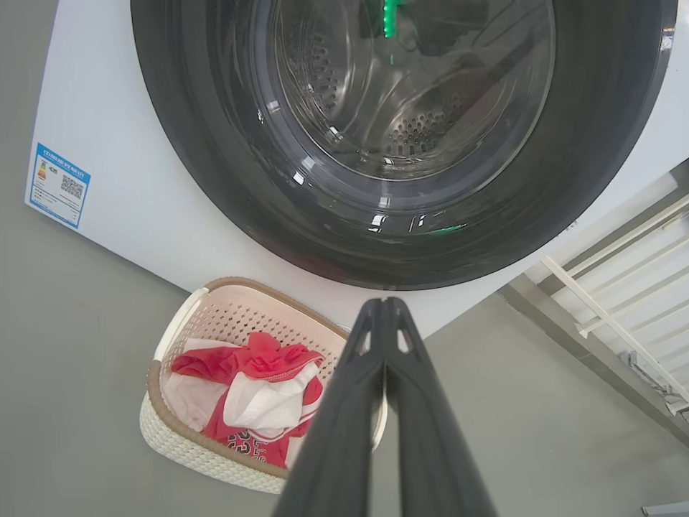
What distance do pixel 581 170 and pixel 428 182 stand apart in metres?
0.172

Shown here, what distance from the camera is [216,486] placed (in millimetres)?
457

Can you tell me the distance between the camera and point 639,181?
369 millimetres

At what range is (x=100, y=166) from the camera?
18.45 inches

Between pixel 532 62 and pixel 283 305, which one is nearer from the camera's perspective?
pixel 532 62

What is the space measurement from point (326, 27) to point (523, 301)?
1432 mm

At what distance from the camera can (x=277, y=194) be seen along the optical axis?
0.426 m

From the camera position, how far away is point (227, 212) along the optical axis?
44.8 centimetres

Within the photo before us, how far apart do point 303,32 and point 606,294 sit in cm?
183.2

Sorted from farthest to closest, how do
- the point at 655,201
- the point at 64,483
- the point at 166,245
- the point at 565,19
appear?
the point at 655,201 → the point at 166,245 → the point at 64,483 → the point at 565,19

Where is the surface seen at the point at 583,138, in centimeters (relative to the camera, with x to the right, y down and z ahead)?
(24.3, -12.2, 32.6)

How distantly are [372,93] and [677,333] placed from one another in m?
2.048

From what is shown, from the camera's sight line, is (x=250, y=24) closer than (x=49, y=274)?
Yes

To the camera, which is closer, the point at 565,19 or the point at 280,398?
the point at 565,19

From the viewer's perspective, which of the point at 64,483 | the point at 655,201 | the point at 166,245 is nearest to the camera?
the point at 64,483

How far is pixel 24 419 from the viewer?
398mm

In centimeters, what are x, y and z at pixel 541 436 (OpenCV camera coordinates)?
(58.9, 53.4, 98.7)

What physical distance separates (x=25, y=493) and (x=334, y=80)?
53.6 cm

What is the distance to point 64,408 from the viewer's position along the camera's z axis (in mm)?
425

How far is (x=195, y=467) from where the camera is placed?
409 mm

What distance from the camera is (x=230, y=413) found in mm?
419

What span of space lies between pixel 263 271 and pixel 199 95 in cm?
25.8

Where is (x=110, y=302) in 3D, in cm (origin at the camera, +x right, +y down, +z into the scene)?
(-32.9, 6.3, 52.7)
